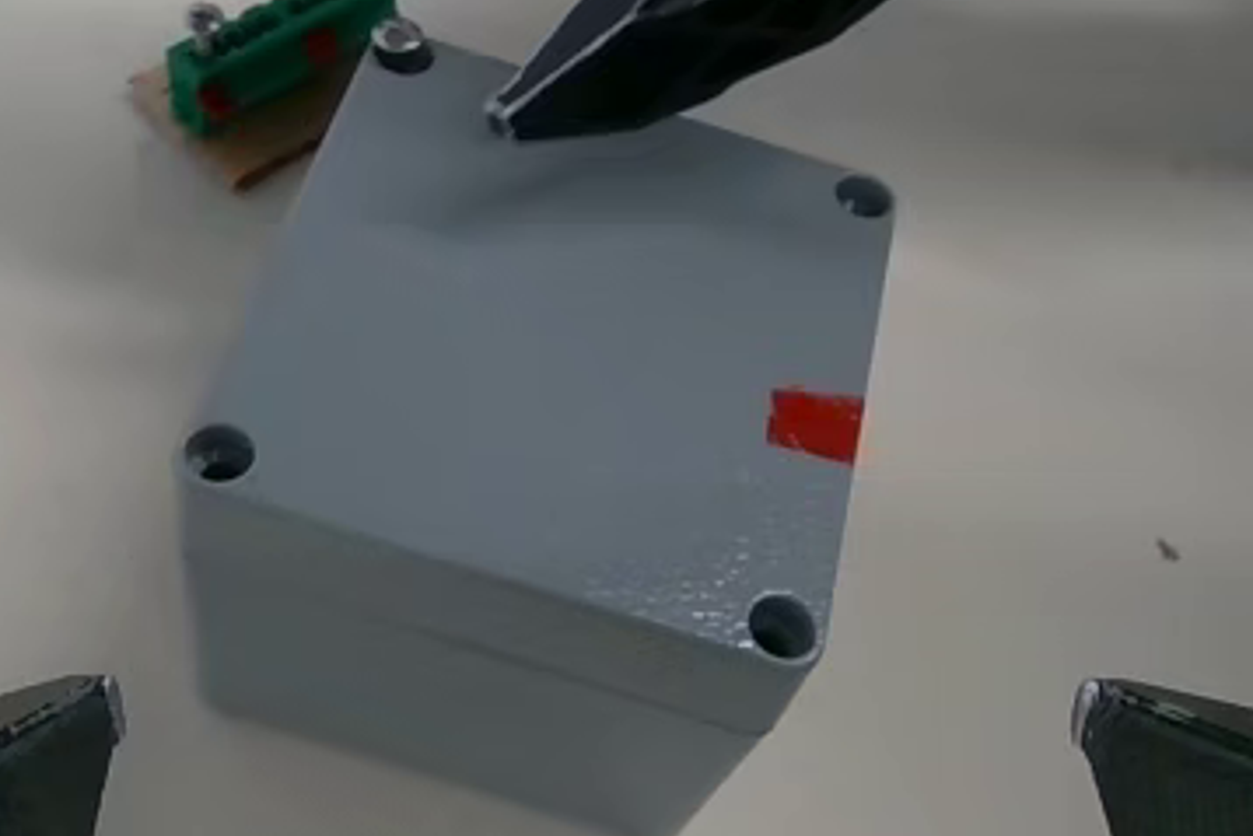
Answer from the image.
check: width of the grey box @ 512,519 < 4.7 inches?
yes
